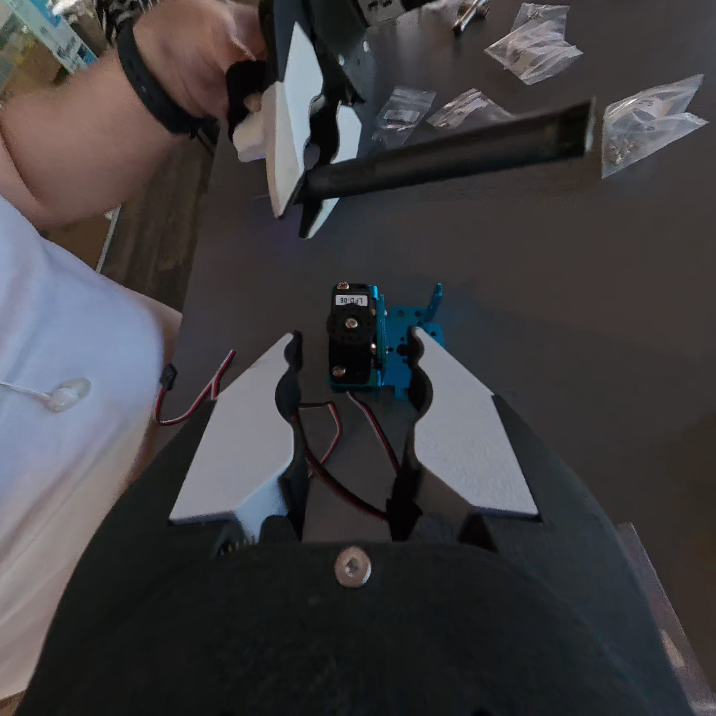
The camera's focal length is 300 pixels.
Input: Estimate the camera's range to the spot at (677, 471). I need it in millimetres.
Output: Approximately 123 millimetres.
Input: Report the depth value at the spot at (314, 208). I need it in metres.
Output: I'd say 0.183 metres.
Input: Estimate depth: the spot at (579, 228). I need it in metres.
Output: Somewhere near 0.172 metres.
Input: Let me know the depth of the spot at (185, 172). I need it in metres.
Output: Somewhere near 2.322 metres.
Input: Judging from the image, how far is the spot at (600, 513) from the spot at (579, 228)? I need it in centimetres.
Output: It comes to 17.2 centimetres.
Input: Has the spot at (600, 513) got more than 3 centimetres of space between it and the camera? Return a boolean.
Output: True
